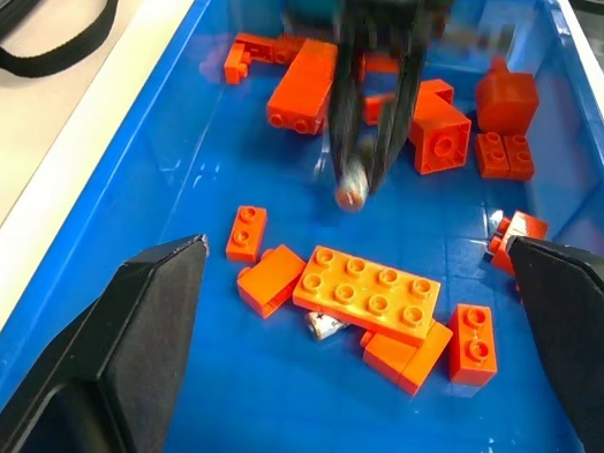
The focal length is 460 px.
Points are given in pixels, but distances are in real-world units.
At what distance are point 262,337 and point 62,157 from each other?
17.1cm

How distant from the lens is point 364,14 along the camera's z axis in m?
0.183

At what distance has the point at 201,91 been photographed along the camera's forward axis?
27.3 cm

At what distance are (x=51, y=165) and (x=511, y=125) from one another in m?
0.276

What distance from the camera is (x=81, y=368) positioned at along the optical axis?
0.059 meters

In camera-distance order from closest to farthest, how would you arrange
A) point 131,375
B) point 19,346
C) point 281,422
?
point 131,375 < point 19,346 < point 281,422

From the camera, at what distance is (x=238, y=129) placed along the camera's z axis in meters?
0.286

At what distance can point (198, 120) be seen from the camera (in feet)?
0.902

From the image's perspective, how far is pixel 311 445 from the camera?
0.178 meters

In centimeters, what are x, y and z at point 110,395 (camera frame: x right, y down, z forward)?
(-2.5, 2.2, 6.0)

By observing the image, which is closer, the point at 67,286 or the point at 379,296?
the point at 67,286

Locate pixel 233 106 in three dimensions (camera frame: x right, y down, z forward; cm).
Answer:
(-4.5, -7.8, 29.9)

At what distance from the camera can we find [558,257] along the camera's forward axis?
80 millimetres

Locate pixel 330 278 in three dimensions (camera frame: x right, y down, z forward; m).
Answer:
(0.012, 0.023, 0.199)

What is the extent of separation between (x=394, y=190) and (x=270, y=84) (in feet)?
0.398

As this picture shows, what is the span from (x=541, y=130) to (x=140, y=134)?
214mm

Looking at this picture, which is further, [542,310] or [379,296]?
[379,296]

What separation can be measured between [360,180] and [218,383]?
11.2 centimetres

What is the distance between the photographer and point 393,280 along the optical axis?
0.196 meters

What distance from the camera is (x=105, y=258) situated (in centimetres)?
18.9

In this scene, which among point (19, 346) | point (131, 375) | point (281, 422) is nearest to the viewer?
point (131, 375)

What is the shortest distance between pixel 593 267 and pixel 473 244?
0.540ft
